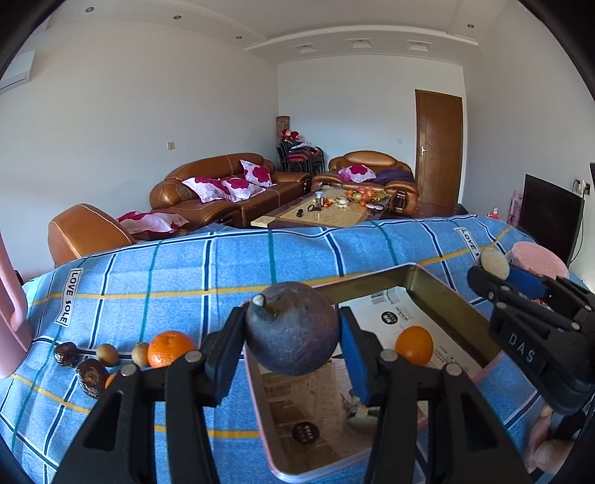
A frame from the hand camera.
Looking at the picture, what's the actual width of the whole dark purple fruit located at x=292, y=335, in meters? 0.042 m
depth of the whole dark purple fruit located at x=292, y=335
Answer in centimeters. 9.2 cm
